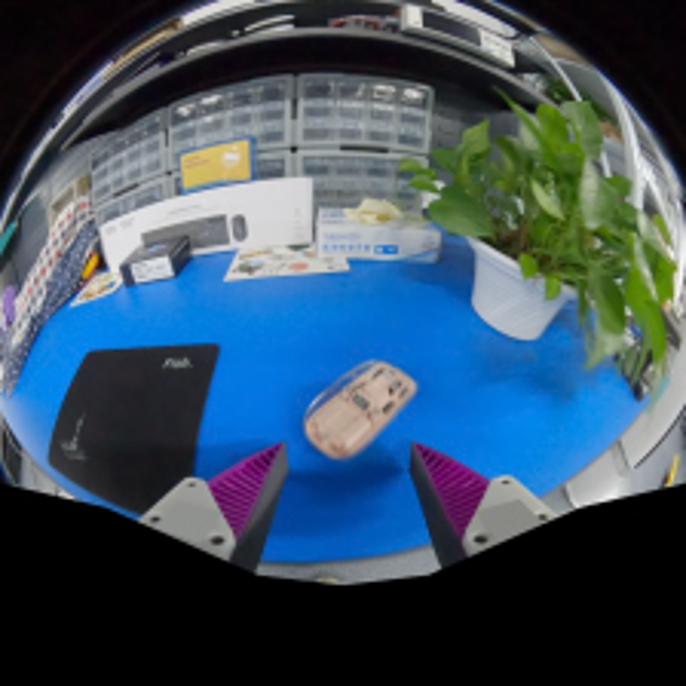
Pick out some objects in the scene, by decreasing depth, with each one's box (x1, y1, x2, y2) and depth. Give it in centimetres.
clear plastic drawer cabinet: [297, 150, 423, 211], 49.1 cm
white keyboard box: [98, 178, 312, 273], 45.9 cm
printed paper card: [224, 245, 349, 282], 45.4 cm
blue white tissue box: [315, 208, 441, 263], 43.3 cm
small black box: [119, 236, 190, 285], 39.5 cm
yellow card: [181, 138, 254, 190], 37.8 cm
beige computer mouse: [306, 361, 416, 459], 21.2 cm

